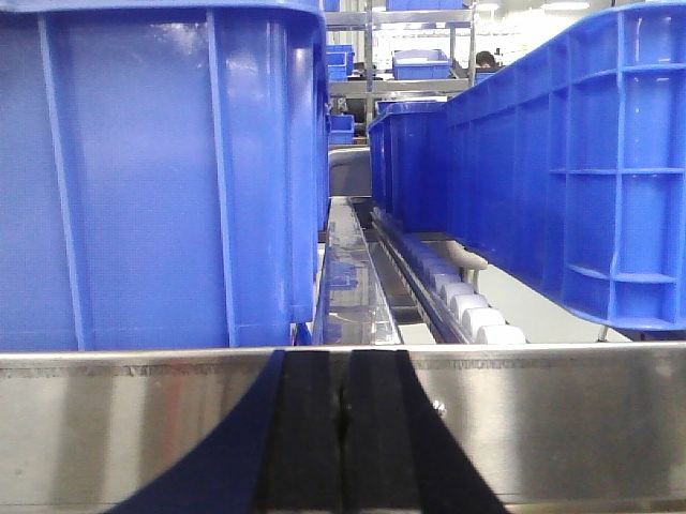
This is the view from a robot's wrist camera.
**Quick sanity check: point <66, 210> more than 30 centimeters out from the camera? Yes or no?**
No

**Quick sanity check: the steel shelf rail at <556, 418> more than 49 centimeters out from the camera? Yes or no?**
No

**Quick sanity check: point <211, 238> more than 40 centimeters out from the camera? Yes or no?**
No

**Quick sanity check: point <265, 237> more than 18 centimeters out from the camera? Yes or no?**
Yes

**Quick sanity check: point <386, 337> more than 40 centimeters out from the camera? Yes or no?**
No

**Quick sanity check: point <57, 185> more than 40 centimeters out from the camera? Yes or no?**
No

